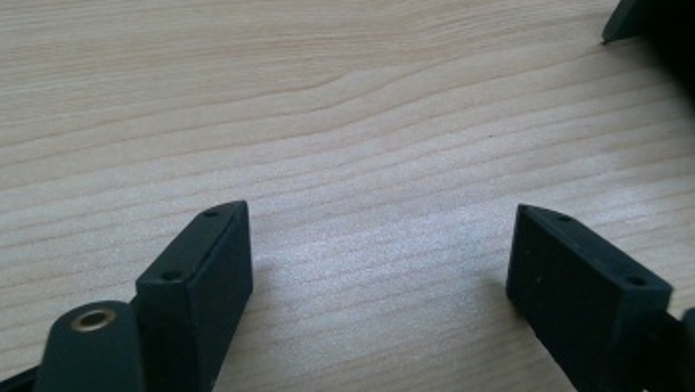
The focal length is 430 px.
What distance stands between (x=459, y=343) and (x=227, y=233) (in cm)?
6.2

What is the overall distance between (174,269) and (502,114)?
11.3cm

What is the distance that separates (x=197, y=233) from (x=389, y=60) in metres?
0.099

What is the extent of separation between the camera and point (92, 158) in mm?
128

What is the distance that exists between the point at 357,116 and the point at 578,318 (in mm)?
89

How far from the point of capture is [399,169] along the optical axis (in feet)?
0.424

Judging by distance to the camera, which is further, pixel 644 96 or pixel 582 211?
pixel 644 96

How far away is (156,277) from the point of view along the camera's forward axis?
6.6cm

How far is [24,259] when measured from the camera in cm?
11.1

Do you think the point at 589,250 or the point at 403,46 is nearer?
the point at 589,250

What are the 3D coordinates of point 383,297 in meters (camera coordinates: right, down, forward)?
(0.009, 0.026, 0.110)

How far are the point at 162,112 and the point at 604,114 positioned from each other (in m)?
0.143

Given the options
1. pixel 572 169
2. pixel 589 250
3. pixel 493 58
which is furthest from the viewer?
pixel 493 58

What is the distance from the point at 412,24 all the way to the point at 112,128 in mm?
109

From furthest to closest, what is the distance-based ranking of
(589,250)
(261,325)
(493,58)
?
(493,58) > (261,325) > (589,250)

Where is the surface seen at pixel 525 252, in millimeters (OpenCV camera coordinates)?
(36, 11, 87)

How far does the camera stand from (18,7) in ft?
0.525

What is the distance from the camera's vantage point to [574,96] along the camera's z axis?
14.6 cm

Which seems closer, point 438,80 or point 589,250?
point 589,250

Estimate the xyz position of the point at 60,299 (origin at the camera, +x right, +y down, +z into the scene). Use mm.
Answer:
(-72, 26, 106)

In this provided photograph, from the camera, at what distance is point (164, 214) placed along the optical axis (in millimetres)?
120

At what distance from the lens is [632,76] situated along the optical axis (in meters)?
0.151

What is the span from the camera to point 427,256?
11.6cm
